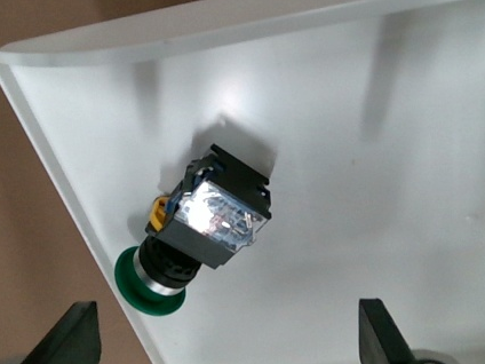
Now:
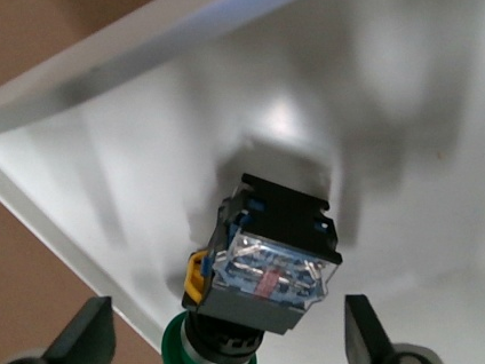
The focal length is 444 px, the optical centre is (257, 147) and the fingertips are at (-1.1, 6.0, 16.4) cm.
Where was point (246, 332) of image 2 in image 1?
[187, 262]
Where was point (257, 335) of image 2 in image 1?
[195, 267]
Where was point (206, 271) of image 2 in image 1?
[169, 209]
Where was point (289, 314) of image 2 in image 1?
[223, 252]
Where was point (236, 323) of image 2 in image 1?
[182, 252]
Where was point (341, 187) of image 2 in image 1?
[280, 170]
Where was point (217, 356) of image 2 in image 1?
[161, 277]
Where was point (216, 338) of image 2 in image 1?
[164, 262]
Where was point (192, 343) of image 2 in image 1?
[142, 263]
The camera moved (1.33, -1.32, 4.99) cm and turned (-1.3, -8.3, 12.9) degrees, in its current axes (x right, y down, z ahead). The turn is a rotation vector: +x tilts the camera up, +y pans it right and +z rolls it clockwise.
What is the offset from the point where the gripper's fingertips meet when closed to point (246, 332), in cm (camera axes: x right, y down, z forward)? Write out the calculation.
Match in image 1: (187, 262)
Lens distortion: small
With the camera's turn undone = (187, 262) rotated by (1.3, 8.3, -12.9) degrees = (277, 256)
Parallax in y = 256 - 332 = -76 px
Pixels from centre = 256 - 147 = 109 px
Depth = (focal length × move down - pixels from centre × move ahead) / parallax = (444 × (-1.32) - 109 × 4.99) / (-76) = (-586.08 - 543.91) / (-76) = -1129.99 / (-76) = 14.9 cm
Right of the camera = (x - centre x) × depth / focal length = (246 - 257) × 14.9 / 444 = -0.4 cm
Down from the camera = (y - centre y) × depth / focal length = (332 - 147) × 14.9 / 444 = 6.2 cm
Offset = (right, down, depth) - fingertips = (-0.4, 6.2, 14.9) - (-1.1, 6.0, 16.4) = (0.7, 0.2, -1.5) cm
Between the fingers? yes
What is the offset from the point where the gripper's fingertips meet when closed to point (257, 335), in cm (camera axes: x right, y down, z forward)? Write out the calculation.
Match in image 1: (195, 267)
Lens distortion: small
With the camera's turn undone = (195, 267) rotated by (1.3, 8.3, -12.9) degrees = (286, 259)
Parallax in y = 259 - 335 = -76 px
Pixels from centre = 259 - 147 = 112 px
Depth = (focal length × move down - pixels from centre × move ahead) / parallax = (444 × (-1.32) - 112 × 4.99) / (-76) = (-586.08 - 558.88) / (-76) = -1144.96 / (-76) = 15.1 cm
Right of the camera = (x - centre x) × depth / focal length = (257 - 257) × 15.1 / 444 = 0.0 cm
Down from the camera = (y - centre y) × depth / focal length = (335 - 147) × 15.1 / 444 = 6.4 cm
Offset = (right, down, depth) - fingertips = (0.0, 6.4, 15.1) - (-1.1, 6.0, 16.4) = (1.1, 0.4, -1.3) cm
Between the fingers? yes
